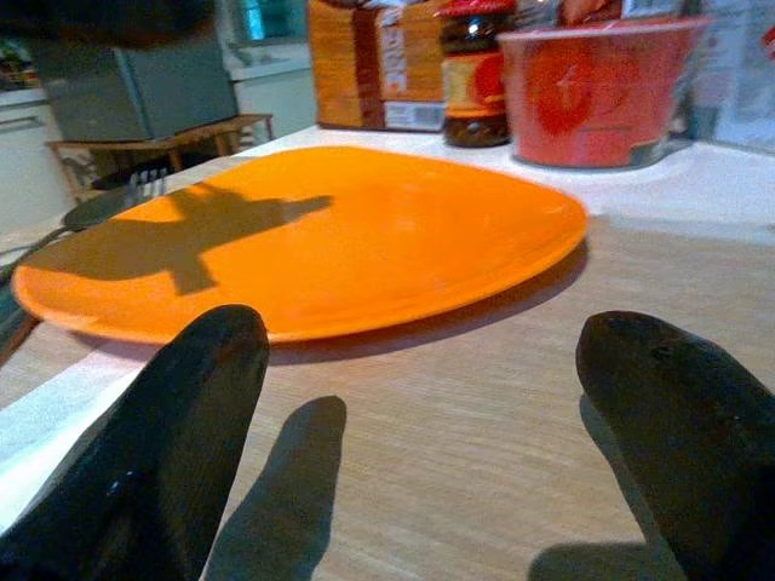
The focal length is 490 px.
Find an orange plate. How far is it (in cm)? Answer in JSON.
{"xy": [329, 205], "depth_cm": 27.1}
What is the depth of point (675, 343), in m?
0.078
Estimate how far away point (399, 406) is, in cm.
13.0
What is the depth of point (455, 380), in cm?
13.7
